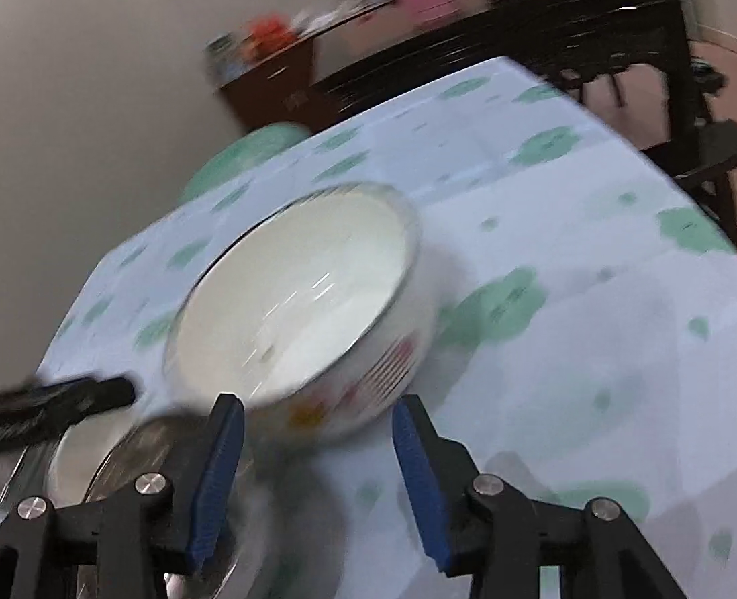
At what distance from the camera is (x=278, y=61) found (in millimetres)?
2224

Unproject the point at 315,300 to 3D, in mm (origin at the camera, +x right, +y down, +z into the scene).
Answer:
(-38, 1, 297)

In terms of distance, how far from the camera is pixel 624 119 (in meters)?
1.503

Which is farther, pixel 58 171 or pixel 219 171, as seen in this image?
pixel 219 171

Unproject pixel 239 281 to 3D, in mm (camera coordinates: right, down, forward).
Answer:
(-90, -13, 279)

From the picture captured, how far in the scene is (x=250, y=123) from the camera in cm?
246.5

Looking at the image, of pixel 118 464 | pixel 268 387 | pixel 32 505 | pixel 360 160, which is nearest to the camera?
pixel 32 505

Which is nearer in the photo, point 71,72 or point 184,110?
point 71,72

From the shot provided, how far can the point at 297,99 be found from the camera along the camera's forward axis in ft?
7.849

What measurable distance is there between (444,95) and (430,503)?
487mm

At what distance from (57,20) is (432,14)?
1.445 metres

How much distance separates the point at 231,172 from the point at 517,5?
92.8cm

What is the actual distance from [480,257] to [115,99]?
1.661 metres

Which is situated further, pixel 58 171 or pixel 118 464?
pixel 58 171

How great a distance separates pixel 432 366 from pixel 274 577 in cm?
13.5

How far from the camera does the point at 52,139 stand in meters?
0.914

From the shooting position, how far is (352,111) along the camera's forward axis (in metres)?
0.758

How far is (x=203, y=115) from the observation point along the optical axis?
200.3 cm

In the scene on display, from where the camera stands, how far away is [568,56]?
2.266 feet

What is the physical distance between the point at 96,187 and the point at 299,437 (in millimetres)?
1280

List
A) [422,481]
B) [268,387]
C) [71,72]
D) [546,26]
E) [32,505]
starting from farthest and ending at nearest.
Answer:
1. [71,72]
2. [546,26]
3. [268,387]
4. [422,481]
5. [32,505]

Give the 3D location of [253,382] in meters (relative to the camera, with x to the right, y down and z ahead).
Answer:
(-0.074, 0.054, 0.258)

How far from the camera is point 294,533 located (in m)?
0.179
